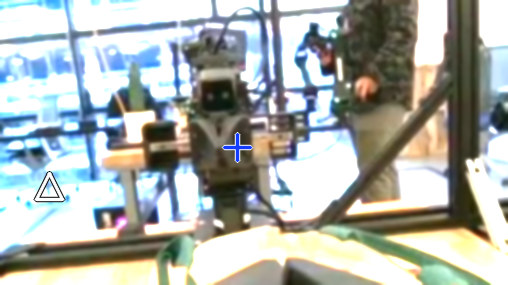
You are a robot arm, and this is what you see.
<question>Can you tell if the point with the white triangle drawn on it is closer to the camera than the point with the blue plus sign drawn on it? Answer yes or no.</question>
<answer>no</answer>
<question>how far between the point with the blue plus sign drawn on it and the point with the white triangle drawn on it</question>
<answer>375 centimetres</answer>
